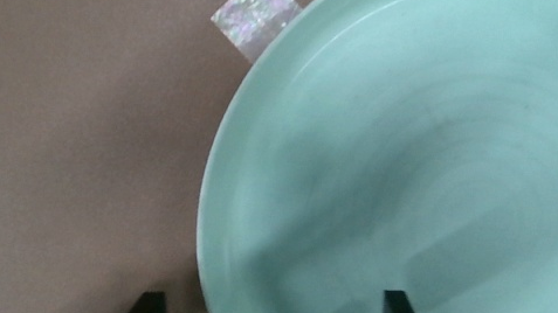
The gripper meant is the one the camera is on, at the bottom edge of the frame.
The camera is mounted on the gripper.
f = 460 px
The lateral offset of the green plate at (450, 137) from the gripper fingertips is 60 millimetres right.
